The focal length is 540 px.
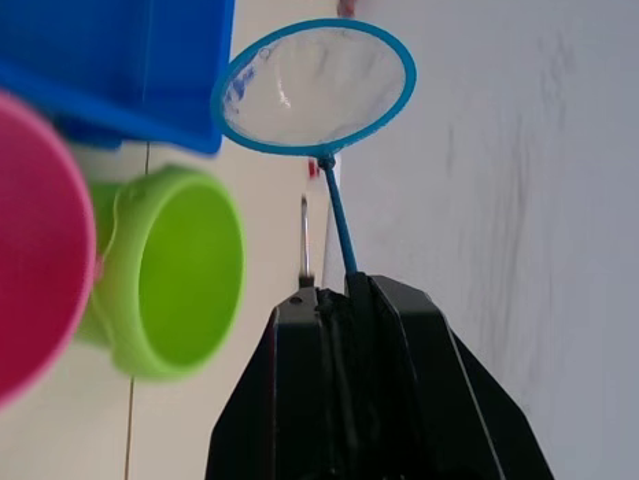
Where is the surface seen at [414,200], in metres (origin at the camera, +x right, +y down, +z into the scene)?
(0.115, -0.047, 0.657)

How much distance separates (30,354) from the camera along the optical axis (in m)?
0.210

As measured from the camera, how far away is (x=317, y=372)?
0.065 meters

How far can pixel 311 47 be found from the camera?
20.1 centimetres

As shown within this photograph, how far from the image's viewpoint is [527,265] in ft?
2.031

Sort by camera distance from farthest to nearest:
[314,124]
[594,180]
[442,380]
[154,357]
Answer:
[594,180]
[154,357]
[314,124]
[442,380]

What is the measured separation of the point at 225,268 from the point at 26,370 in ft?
0.440

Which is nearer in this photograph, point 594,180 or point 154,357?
point 154,357

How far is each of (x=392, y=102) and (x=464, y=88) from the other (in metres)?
0.482

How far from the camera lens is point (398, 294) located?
0.082 m

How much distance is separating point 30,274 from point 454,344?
0.208 meters

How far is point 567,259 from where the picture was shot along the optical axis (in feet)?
1.980

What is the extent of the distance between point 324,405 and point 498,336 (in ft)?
2.017

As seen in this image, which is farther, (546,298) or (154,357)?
(546,298)

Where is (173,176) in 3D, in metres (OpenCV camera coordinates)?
(-0.074, -0.032, 0.271)

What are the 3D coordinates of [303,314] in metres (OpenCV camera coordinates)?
(-0.002, 0.011, 0.076)

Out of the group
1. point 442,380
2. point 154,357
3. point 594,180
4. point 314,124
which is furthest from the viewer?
point 594,180

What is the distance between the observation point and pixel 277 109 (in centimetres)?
19.5

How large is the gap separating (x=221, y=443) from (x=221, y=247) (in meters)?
0.262

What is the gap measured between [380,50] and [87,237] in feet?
0.448

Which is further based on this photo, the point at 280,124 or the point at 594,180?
the point at 594,180

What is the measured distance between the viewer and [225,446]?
0.201ft

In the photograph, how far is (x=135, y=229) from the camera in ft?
0.806
